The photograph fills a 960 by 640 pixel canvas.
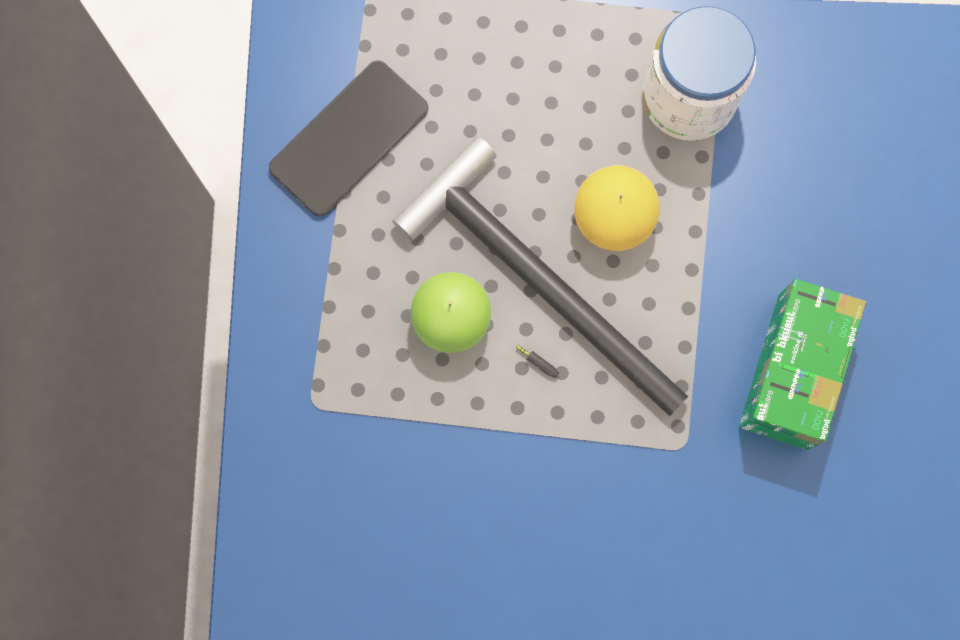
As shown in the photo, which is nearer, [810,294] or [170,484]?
[810,294]

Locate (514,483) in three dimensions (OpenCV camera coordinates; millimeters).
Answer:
(31, 145, 1282)

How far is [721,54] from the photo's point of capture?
1233mm

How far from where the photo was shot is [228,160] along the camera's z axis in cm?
220.4

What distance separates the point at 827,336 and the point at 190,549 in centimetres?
116.3

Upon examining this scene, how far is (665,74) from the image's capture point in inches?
48.72

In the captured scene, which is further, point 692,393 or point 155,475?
point 155,475

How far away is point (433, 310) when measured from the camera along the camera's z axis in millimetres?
1245

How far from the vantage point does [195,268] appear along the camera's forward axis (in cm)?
206.3

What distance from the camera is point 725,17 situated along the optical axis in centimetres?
123.9

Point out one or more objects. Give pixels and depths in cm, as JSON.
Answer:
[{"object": "jar", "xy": [699, 73], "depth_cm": 122.9}, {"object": "phone", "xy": [348, 138], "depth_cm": 133.2}]

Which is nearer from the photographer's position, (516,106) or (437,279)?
(437,279)

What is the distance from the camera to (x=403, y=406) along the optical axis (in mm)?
1293

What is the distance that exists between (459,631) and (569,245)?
360 mm

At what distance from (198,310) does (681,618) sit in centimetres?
105.5

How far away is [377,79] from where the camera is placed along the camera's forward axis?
134.3 centimetres

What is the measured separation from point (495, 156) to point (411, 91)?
10.2cm

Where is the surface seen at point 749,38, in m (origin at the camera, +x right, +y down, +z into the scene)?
(0.231, -0.241, 1.235)
